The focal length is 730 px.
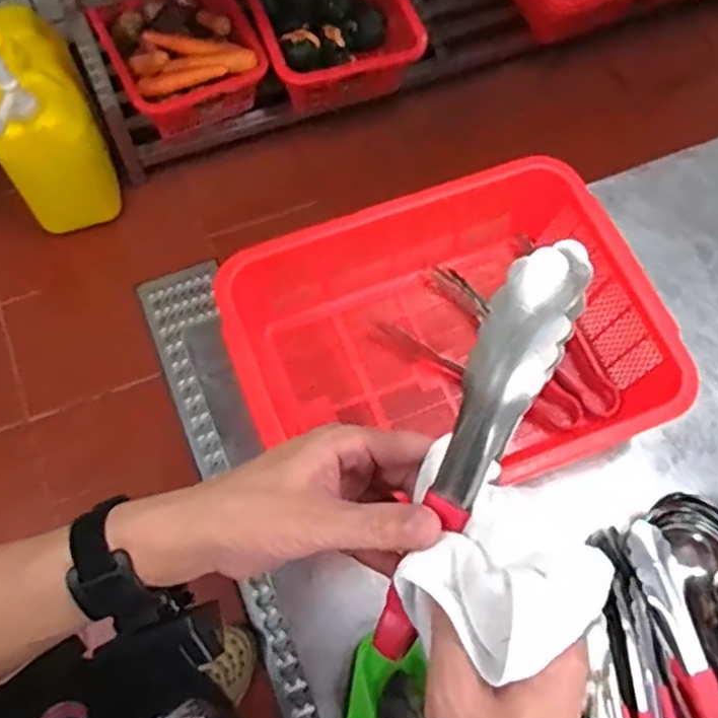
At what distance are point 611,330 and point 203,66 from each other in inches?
47.03

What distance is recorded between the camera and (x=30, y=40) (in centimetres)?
143.3

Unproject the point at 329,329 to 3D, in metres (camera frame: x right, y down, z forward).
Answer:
(-0.033, -0.033, 0.805)

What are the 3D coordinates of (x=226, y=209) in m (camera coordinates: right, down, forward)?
(-0.350, -0.396, 1.930)

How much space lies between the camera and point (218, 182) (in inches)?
74.46

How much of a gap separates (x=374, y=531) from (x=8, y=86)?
1.32 meters

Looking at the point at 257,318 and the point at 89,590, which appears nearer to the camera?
the point at 89,590

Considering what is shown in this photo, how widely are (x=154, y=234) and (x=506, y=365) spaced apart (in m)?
1.69

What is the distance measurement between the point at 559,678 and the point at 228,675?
3.926ft

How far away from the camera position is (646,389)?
71.3 cm

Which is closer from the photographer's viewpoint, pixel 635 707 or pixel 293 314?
pixel 635 707

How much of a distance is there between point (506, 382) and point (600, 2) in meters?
1.71

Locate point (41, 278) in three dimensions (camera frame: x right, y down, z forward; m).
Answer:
(-0.767, -0.195, 1.752)

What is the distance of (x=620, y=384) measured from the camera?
772 millimetres

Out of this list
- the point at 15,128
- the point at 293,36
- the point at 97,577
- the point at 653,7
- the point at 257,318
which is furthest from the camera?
the point at 653,7

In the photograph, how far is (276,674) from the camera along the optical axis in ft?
4.63

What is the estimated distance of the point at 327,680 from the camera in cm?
67.7

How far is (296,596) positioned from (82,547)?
0.38m

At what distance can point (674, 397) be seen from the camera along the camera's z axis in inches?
26.65

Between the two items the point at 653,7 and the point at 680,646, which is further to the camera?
the point at 653,7

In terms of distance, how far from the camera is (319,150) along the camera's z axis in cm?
195.1

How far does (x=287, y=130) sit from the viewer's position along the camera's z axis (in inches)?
74.60

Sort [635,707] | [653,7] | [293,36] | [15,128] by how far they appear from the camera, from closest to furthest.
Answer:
[635,707] → [15,128] → [293,36] → [653,7]
